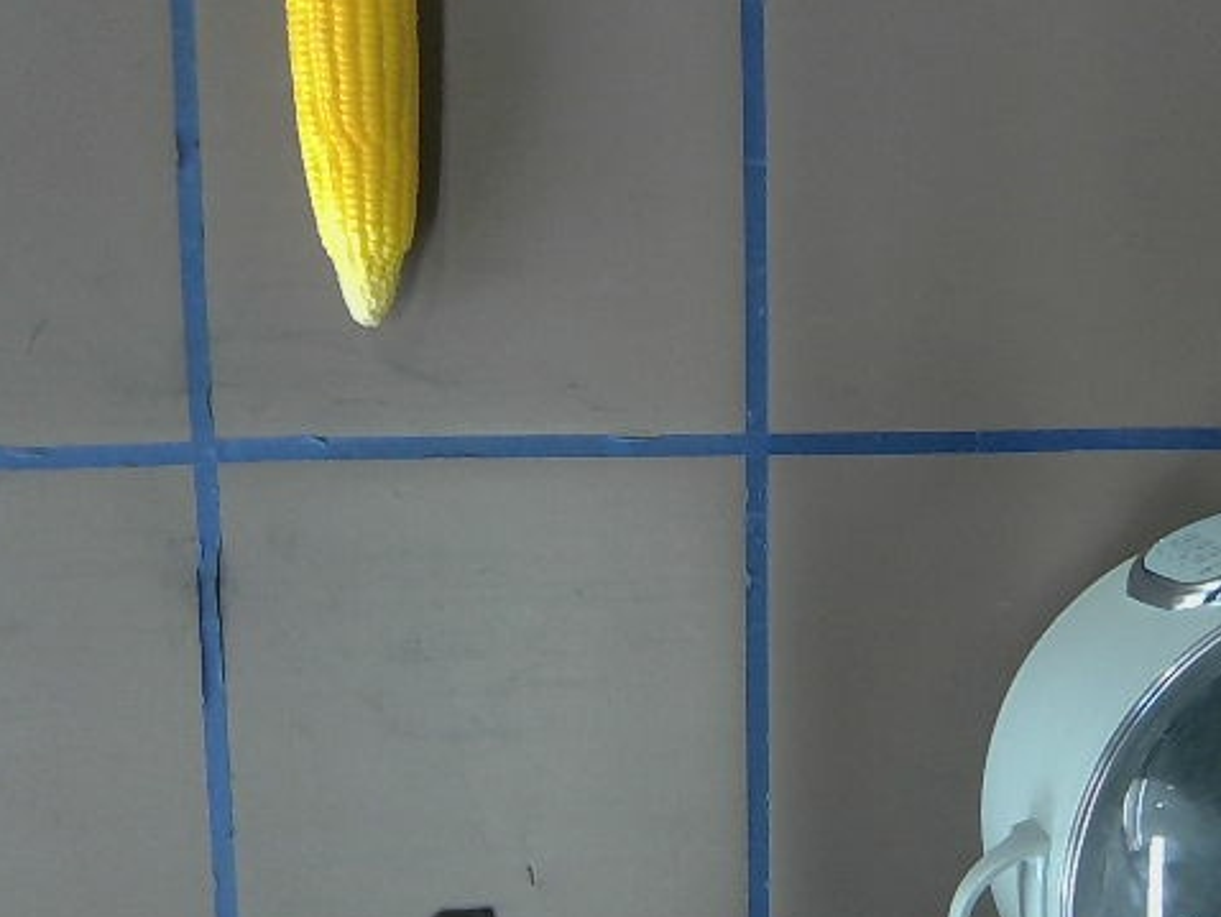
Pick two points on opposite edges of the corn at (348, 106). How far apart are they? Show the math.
Physical size ≈ 4.6 cm
Edge pixels: (296, 110), (416, 103)
Size in the image = √((416 − 296)² + (110 − 103)²) = 120 px
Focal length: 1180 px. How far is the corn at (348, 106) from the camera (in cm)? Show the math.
Distance = focal length × physical size / size in the image = 1180 × 4.6 / 120 = 45.2 cm
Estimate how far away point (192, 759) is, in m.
0.525
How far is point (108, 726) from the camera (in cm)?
52.2
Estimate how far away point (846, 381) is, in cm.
51.7
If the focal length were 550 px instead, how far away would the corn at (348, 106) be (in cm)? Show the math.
Distance = focal length × physical size / size in the image = 550 × 4.6 / 120 = 21.1 cm
